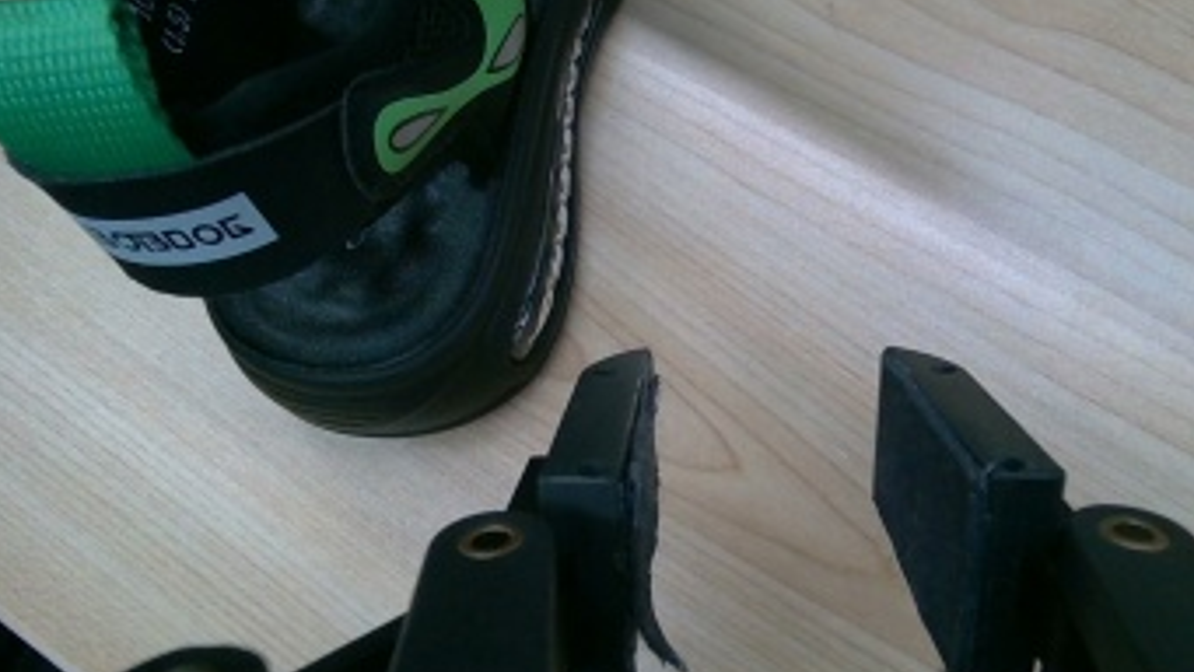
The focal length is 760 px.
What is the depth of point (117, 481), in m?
0.173
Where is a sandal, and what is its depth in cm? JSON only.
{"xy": [292, 124], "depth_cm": 9.8}
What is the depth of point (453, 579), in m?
0.064
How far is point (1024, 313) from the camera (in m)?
0.167
